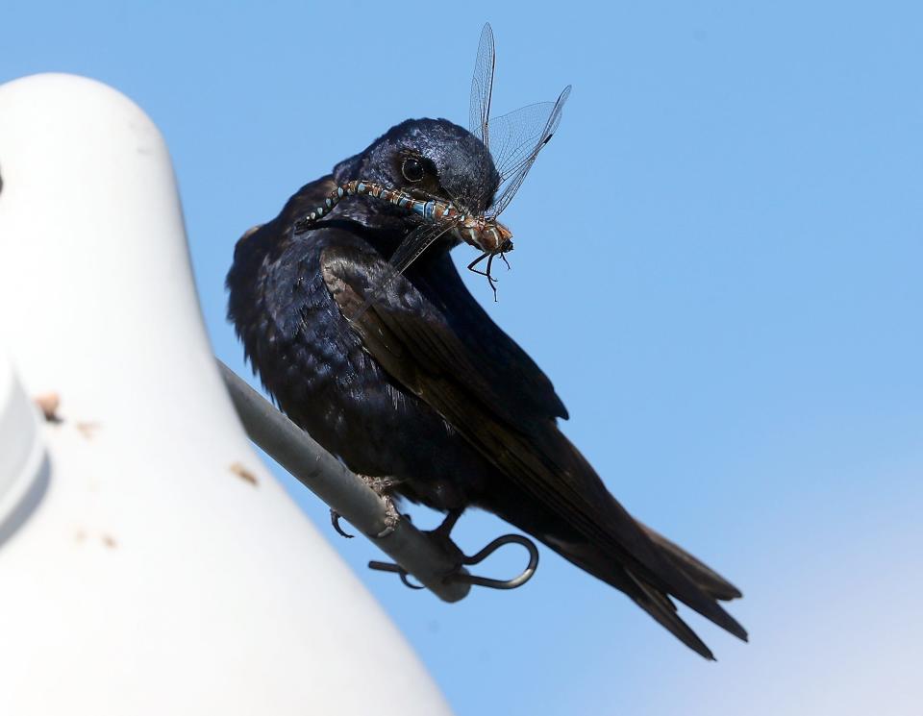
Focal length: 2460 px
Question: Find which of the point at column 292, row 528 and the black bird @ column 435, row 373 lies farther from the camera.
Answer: The black bird @ column 435, row 373.

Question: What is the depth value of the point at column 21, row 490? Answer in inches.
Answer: 13.1 in.

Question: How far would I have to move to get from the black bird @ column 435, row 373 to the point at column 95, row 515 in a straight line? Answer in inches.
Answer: 12.8 in.

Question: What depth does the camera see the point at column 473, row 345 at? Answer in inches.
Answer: 26.3 in.

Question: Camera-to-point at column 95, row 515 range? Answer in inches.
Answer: 13.1 in.

